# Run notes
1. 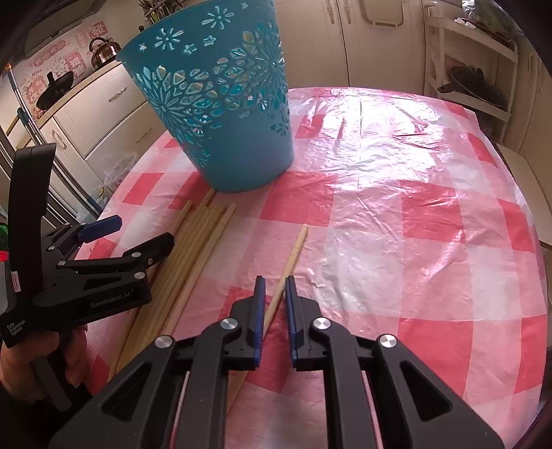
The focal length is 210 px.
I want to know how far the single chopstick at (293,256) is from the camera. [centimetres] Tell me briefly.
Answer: 14.2 centimeters from the camera.
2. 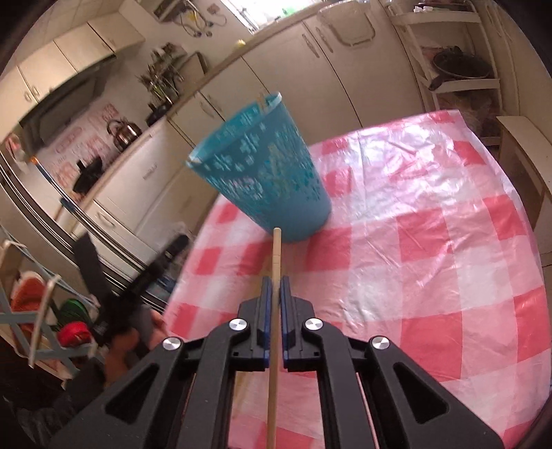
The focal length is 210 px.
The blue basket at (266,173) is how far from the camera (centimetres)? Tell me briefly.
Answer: 19.5 centimeters.
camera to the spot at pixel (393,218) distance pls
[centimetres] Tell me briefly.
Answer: Somewhere near 20.8 centimeters.
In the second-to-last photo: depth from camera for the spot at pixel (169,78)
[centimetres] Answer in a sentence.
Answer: It's 9.1 centimeters away.
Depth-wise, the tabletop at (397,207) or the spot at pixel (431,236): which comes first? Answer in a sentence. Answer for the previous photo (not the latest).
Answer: The spot at pixel (431,236) is closest.
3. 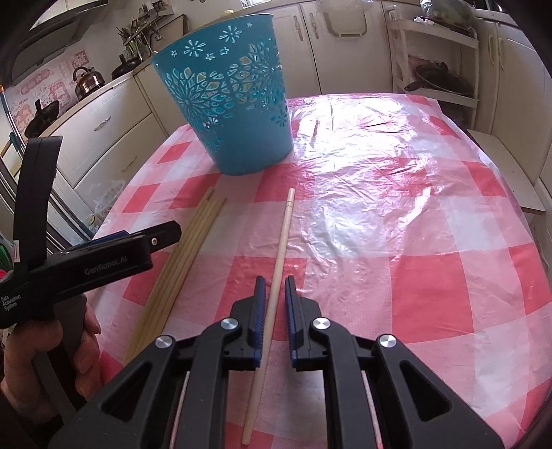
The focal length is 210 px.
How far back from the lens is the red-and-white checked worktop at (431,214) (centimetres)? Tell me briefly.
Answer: Roughly 13.0 centimeters from the viewpoint.
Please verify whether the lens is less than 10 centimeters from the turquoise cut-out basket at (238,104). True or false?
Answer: False.
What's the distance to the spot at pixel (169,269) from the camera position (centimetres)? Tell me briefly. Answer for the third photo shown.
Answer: Maybe 16.4 centimeters.
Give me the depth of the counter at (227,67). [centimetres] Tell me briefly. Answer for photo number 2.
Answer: Roughly 86.7 centimeters from the viewpoint.
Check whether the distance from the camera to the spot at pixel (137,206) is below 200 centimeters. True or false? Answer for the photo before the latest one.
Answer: True.
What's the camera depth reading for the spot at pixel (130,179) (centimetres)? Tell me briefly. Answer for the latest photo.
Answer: Depth: 107.2 centimeters.
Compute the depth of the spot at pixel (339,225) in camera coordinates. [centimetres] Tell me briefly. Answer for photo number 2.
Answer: Estimated at 25.0 centimeters.
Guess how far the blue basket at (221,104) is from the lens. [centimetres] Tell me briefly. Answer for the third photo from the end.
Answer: Roughly 11.5 centimeters.
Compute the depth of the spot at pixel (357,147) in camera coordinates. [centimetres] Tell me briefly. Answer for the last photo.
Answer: 20.5 centimeters or so.
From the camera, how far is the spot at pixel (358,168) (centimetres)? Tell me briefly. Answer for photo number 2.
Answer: Maybe 29.0 centimeters.
